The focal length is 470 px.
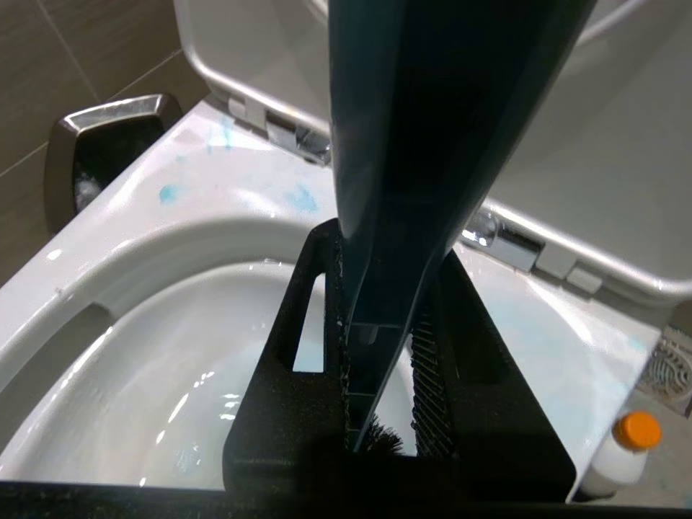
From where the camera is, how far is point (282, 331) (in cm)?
9.0

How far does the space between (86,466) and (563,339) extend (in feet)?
1.250

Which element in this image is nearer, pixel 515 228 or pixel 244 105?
pixel 515 228

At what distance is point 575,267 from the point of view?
0.971 feet

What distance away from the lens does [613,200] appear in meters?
0.252

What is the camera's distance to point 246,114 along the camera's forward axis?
0.387m

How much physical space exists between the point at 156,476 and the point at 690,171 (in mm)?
440

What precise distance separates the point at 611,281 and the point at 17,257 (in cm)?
76.2

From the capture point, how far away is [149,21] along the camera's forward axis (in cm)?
65.9

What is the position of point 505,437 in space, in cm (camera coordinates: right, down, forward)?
(2.5, 2.7, 7.2)

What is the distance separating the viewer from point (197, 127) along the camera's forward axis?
405 millimetres

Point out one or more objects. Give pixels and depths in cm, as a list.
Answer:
- floor drain (671, 367): 68.4 cm
- cleaner (620, 450): 41.3 cm

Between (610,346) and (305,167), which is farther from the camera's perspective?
(305,167)

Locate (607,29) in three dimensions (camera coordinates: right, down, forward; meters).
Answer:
(0.109, -0.096, 0.196)

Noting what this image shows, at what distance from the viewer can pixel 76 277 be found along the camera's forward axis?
33.2 cm

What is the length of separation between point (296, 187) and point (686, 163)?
24.8 centimetres

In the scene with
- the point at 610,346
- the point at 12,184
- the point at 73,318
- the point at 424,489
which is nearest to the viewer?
the point at 424,489

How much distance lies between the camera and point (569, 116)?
234 mm
